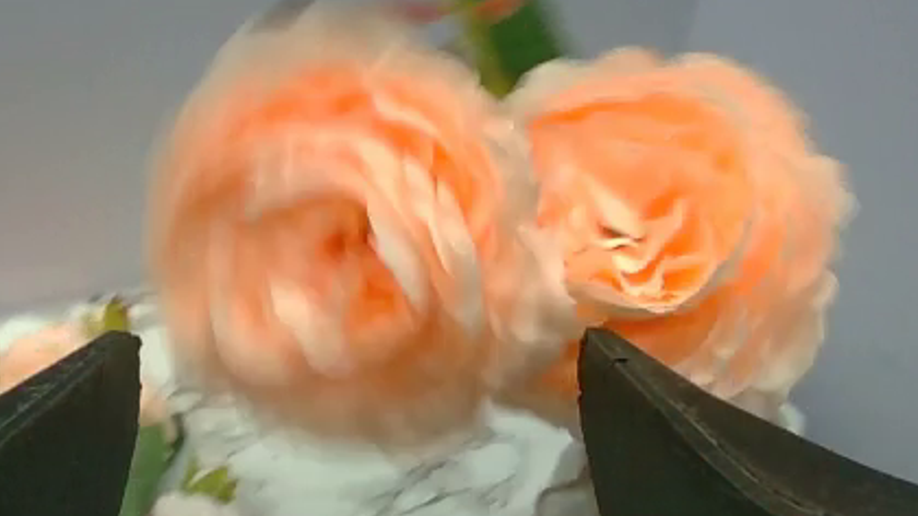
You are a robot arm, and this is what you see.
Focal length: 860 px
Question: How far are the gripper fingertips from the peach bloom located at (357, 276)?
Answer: The peach bloom located at (357, 276) is 22 millimeters away.

